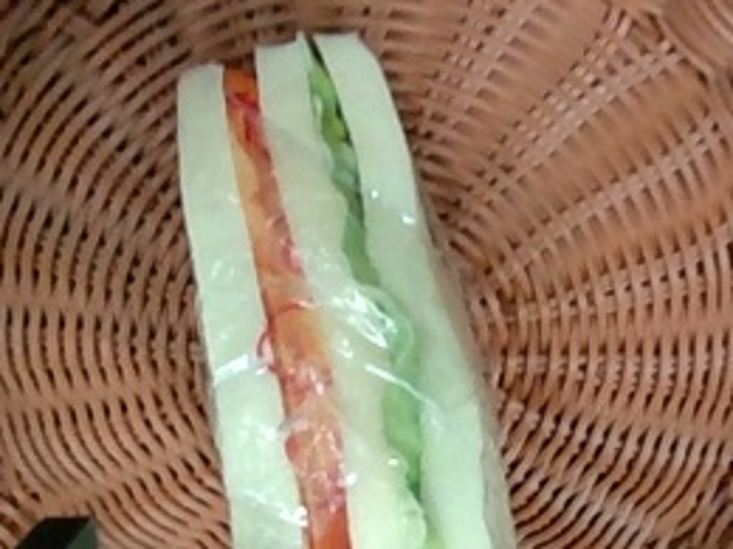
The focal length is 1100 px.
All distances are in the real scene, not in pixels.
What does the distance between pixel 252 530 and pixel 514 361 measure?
109 mm

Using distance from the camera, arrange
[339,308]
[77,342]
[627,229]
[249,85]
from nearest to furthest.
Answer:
[339,308] → [249,85] → [627,229] → [77,342]

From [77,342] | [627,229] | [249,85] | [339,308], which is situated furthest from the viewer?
[77,342]

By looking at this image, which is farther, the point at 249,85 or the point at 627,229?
the point at 627,229

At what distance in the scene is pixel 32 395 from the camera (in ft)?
1.037

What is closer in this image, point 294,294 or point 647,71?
point 294,294

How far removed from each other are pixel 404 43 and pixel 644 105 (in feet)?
0.203

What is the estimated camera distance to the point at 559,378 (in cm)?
29.2

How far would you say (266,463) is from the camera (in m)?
0.207

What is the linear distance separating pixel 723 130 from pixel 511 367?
84mm

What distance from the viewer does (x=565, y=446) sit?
29.8cm

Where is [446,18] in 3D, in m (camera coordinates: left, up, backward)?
(-0.020, 0.063, -0.266)

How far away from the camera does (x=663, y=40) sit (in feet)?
0.854

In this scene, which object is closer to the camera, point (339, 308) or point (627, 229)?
point (339, 308)

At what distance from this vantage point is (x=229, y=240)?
23.5cm

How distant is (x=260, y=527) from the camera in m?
0.202

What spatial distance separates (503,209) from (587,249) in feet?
0.080

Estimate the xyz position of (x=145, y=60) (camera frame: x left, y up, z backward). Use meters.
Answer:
(0.054, 0.054, -0.281)

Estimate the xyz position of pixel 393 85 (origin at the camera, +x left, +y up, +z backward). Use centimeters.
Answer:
(-0.7, 4.7, -27.2)

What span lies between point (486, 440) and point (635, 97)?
0.102 meters

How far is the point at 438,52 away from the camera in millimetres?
269

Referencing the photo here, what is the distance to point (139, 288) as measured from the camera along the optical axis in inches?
11.79

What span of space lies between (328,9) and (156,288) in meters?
0.086
